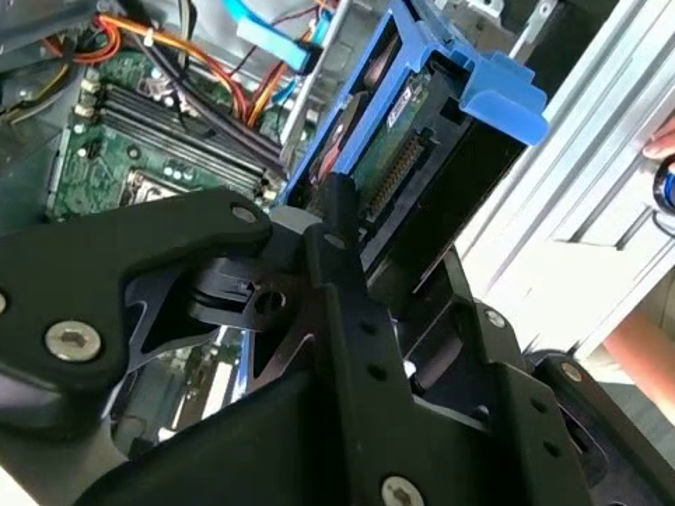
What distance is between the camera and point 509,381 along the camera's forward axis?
9.6 centimetres

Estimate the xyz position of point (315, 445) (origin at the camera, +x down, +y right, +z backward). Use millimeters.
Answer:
(26, -3, -74)

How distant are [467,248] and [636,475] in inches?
15.89

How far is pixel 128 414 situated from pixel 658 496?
0.411m

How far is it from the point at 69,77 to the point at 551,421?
41.5cm

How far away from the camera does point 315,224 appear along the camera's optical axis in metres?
0.123

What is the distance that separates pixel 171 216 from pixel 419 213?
2.35 inches

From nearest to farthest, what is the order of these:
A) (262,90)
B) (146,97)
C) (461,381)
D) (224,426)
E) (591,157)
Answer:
(224,426) < (461,381) < (262,90) < (146,97) < (591,157)

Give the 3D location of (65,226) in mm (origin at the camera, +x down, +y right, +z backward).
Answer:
(-4, -42, -85)

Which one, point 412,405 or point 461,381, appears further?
point 461,381

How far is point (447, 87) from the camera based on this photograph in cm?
12.5

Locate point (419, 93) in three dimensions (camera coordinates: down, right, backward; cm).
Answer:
(-3.8, 2.0, -13.3)

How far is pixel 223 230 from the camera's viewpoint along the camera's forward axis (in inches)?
4.03

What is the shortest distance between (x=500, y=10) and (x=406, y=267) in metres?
0.164

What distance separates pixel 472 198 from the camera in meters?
0.130

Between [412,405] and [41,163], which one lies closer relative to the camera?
[412,405]

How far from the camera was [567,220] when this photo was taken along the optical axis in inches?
18.73

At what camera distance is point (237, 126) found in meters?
0.358

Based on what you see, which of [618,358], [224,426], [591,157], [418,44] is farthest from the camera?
[618,358]

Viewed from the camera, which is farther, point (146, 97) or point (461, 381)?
point (146, 97)

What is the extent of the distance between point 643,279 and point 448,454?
0.496 m

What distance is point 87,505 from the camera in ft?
0.185

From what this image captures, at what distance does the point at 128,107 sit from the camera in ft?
1.364
